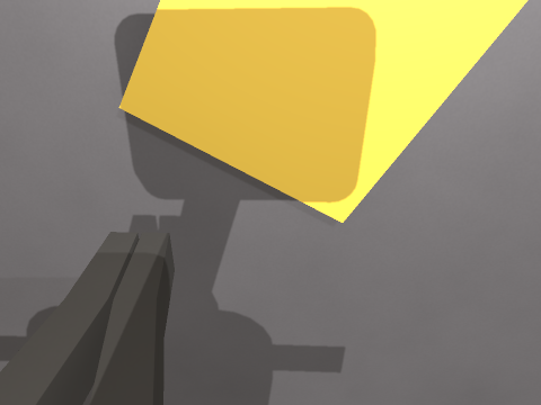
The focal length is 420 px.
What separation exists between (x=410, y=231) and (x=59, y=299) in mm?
126

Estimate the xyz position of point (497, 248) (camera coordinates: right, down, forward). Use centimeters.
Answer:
(7.2, 1.4, 13.1)

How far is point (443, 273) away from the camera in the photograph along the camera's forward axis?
13.8 cm

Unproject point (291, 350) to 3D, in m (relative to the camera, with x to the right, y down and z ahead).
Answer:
(0.008, 0.058, 0.162)

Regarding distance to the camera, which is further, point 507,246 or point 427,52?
point 507,246

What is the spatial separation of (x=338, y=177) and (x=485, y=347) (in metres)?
0.10

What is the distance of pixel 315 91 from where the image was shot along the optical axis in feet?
0.34

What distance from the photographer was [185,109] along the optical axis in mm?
107

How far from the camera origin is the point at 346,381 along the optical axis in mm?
171

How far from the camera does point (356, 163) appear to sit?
11.4 centimetres

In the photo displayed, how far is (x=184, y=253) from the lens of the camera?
13.8 cm

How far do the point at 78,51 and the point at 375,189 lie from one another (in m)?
0.09

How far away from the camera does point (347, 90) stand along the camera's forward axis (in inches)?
4.05

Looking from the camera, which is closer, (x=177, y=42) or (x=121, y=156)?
(x=177, y=42)

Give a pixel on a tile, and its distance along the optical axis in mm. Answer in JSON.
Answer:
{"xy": [308, 83], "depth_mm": 102}

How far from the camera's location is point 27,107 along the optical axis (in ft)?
0.37
